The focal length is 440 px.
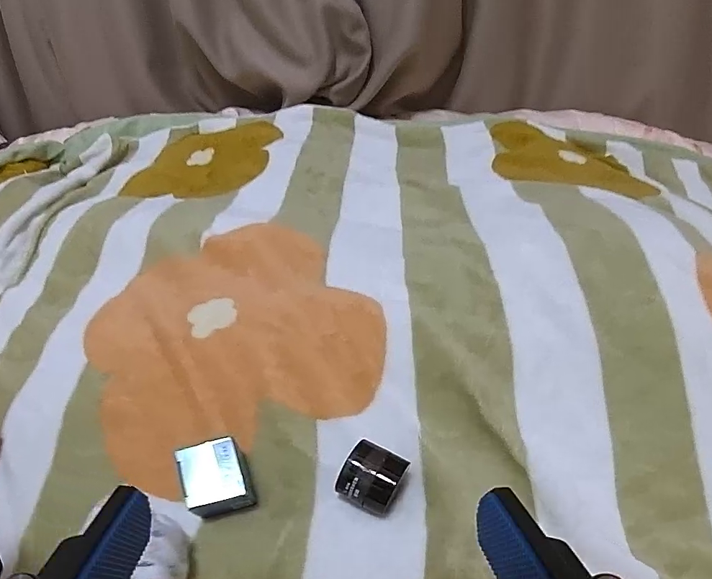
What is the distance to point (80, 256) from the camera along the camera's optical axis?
1.521 feet

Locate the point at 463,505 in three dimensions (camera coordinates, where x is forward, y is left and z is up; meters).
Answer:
(0.225, -0.064, -0.119)

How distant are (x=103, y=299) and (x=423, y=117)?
0.669 meters

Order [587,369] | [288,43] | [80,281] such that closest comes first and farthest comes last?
[587,369] → [80,281] → [288,43]

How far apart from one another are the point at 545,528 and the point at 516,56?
90.3 centimetres

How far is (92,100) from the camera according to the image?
90.3cm

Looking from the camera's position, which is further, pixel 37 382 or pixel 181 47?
pixel 181 47

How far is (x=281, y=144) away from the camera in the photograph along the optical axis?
0.657 metres

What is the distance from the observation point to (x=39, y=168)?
0.672 metres

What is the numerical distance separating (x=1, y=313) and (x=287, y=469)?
0.422 metres

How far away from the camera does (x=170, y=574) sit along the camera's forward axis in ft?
0.568

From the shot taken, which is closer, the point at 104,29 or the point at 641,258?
the point at 641,258

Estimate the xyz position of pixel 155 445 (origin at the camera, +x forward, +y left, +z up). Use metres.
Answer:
(0.265, 0.137, -0.103)

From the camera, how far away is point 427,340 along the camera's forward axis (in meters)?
0.304

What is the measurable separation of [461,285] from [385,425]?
0.128 meters

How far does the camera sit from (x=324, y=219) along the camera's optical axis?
478 mm

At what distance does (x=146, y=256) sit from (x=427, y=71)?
0.640 m

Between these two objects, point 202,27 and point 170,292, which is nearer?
point 170,292

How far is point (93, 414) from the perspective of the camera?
0.282 meters

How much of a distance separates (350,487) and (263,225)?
12.19 inches

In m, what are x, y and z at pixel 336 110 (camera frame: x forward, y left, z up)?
(0.731, 0.027, 0.315)

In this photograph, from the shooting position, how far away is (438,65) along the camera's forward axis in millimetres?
798

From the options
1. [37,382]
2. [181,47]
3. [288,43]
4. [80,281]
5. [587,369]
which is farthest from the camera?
[181,47]
